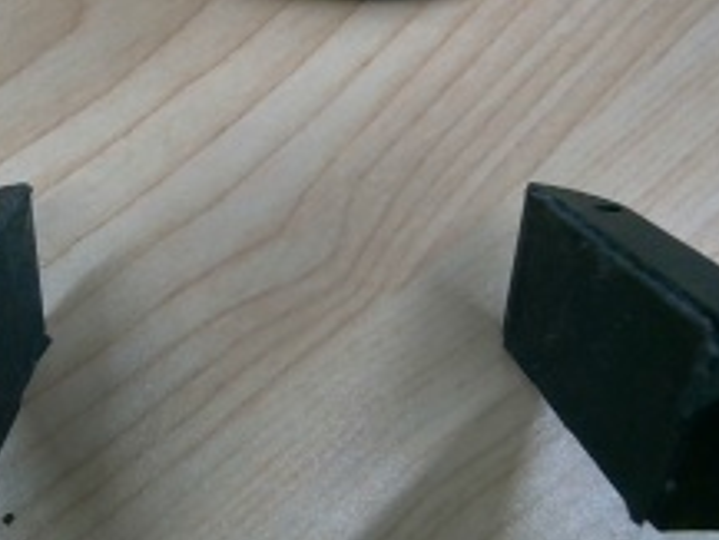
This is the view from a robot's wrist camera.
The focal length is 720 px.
the depth at the surface at (495, 253)? Round it. Don't use digits.
Answer:
twelve centimetres
For this image, determine the depth of the surface at (226, 458). Round it. Don't use digits.
Answer:
ten centimetres
Which sits further from the lens, the surface at (631, 260) or the surface at (154, 94)?
Answer:
the surface at (154, 94)
How far from the camera would you say the surface at (465, 299) is? Round it. Don't use digits.
Answer:
eleven centimetres
Depth order question: does the surface at (230, 289) come after the surface at (634, 369) going away from the camera? Yes or no?
Answer:
yes
How far is the surface at (465, 299) away from the surface at (154, 94)? Round it. Don't use digits.
Answer:
six centimetres
What's the straight distance from the surface at (495, 253) over to the surface at (634, 369)? Round it. Don't use digits.
Answer:
four centimetres
